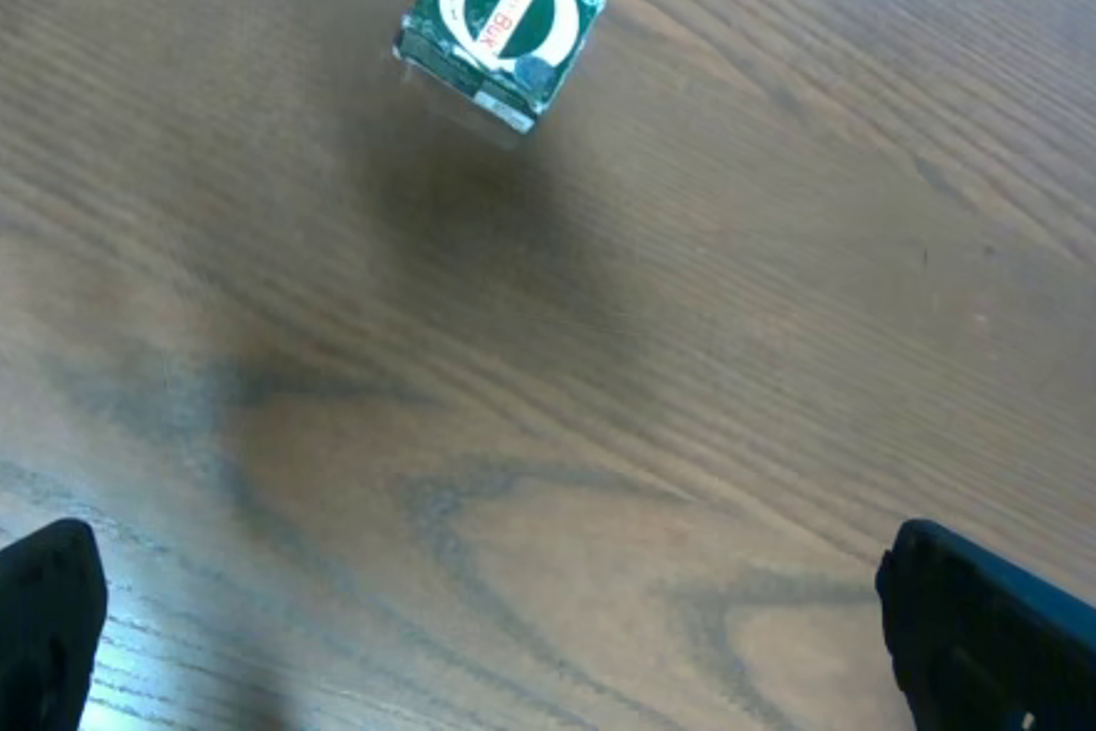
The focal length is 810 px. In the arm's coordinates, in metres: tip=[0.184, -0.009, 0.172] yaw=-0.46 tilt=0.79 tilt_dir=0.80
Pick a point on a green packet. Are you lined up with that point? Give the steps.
Green packet: at (498, 21)
Where the gripper would land, going straight down: (317, 536)
Error right in the picture ≈ 0.051 m
Error up in the picture ≈ 0.184 m
Picture right, in the arm's axes = (cos(yaw), sin(yaw)) = (cos(-0.46), sin(-0.46)) = (0.896, -0.444)
Picture up, in the arm's axes = (-sin(yaw), cos(yaw)) = (0.444, 0.896)
Move = error right × picture right + error up × picture up = 0.051 × (0.896, -0.444) + 0.184 × (0.444, 0.896) = (0.127, 0.142) m
New position = tip + move = (0.184, -0.009) + (0.127, 0.142) = (0.311, 0.133) m
Length of the move = √(0.127² + 0.142²) = 0.191 m
Lined up (within 0.02 m)? 0.191 ≥ 0.02, so no
